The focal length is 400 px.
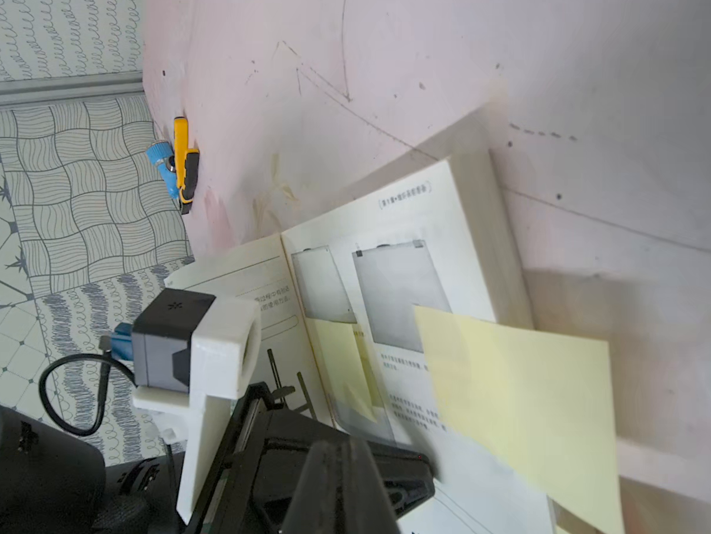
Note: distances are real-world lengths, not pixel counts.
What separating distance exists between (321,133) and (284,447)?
0.157 metres

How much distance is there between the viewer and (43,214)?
0.645 m

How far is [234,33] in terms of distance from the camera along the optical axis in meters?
0.288

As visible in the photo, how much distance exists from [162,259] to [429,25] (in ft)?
2.332

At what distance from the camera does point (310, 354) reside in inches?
11.27

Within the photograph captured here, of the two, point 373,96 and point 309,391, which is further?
point 309,391

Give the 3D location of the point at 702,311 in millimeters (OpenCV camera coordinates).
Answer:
(84, 10, 102)

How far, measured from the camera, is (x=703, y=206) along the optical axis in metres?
0.095

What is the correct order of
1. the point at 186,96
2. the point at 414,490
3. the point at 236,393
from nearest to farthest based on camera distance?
the point at 236,393, the point at 414,490, the point at 186,96

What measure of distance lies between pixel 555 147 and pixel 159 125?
702 mm

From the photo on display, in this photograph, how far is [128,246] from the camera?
703 mm

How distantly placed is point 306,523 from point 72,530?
0.612 ft

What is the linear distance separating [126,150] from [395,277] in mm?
744

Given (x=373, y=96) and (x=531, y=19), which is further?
(x=373, y=96)

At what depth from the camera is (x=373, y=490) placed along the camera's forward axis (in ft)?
0.259

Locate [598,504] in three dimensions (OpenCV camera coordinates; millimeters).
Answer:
(70, 63, 123)

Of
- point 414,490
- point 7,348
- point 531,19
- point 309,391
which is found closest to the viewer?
point 531,19

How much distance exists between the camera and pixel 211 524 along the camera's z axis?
170 mm

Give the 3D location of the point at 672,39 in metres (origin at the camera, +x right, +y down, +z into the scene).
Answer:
(0.071, -0.048, 0.090)

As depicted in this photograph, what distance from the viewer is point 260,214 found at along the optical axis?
34.9cm

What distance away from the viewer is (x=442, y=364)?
16.6 cm

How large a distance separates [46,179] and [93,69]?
204 millimetres

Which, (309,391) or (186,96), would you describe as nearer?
(309,391)
